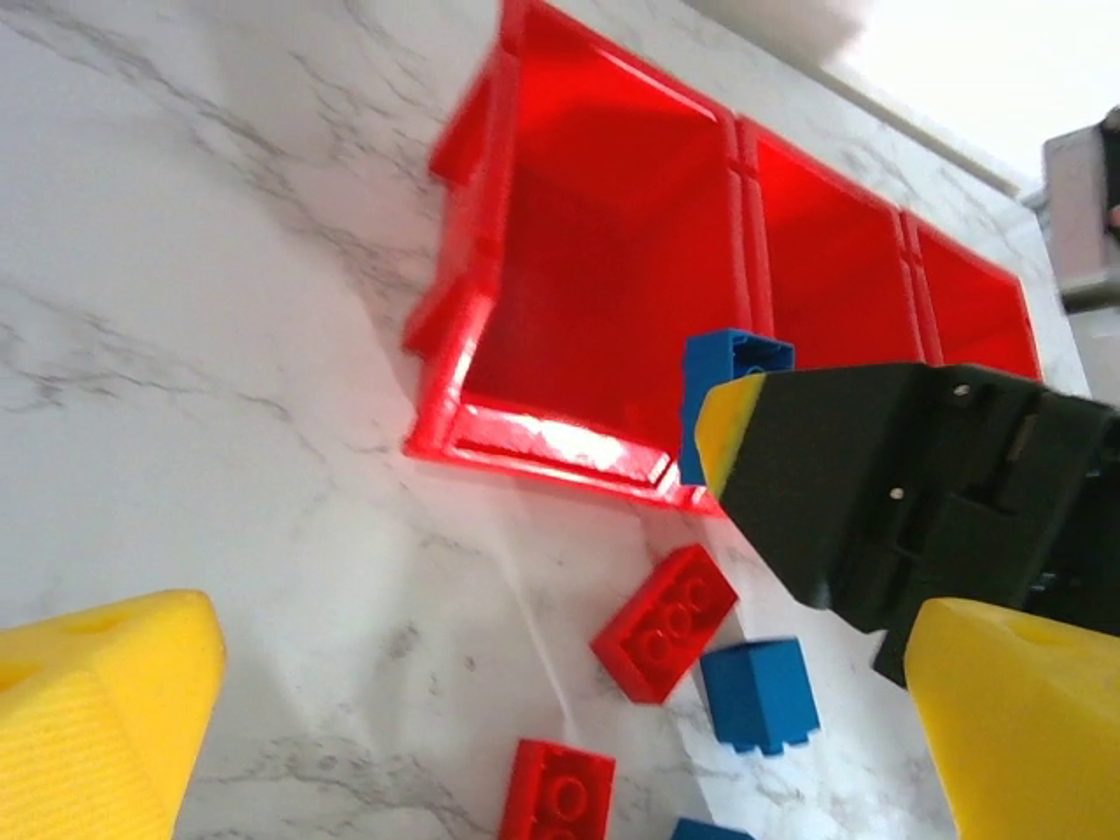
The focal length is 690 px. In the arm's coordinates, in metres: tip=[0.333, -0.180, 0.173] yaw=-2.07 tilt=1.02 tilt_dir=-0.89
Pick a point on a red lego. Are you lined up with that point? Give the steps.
Red lego: pixel (651, 643)
Going straight down, the gripper lands at: (302, 667)
Error right in the image: about 0.130 m
Error up in the image: about 0.014 m
Image right, in the arm's axes = (cos(yaw), sin(yaw)) = (cos(-2.07), sin(-2.07)) = (-0.479, -0.878)
Image up, in the arm's axes = (-sin(yaw), cos(yaw)) = (0.878, -0.479)
Move = error right * image right + error up * image up = 0.130 * (-0.479, -0.878) + 0.014 * (0.878, -0.479) = (-0.050, -0.121) m
Target = tip + move = (0.333, -0.180) + (-0.050, -0.121) = (0.283, -0.301) m
Distance to move = sqrt((-0.050)^2 + (-0.121)^2) = 0.131 m
Lined up (within 0.02 m)? 0.131 >= 0.02, so no
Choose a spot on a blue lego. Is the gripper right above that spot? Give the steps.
Blue lego: pixel (756, 681)
Going straight down, the gripper lands at: (302, 667)
Error right in the image: about 0.173 m
Error up in the image: about 0.000 m
Image right, in the arm's axes = (cos(yaw), sin(yaw)) = (cos(-2.07), sin(-2.07)) = (-0.479, -0.878)
Image up, in the arm's axes = (-sin(yaw), cos(yaw)) = (0.878, -0.479)
Move = error right * image right + error up * image up = 0.173 * (-0.479, -0.878) + 0.000 * (0.878, -0.479) = (-0.083, -0.152) m
Target = tip + move = (0.333, -0.180) + (-0.083, -0.152) = (0.250, -0.332) m
Distance to move = sqrt((-0.083)^2 + (-0.152)^2) = 0.173 m
Lined up (within 0.02 m)? 0.173 >= 0.02, so no
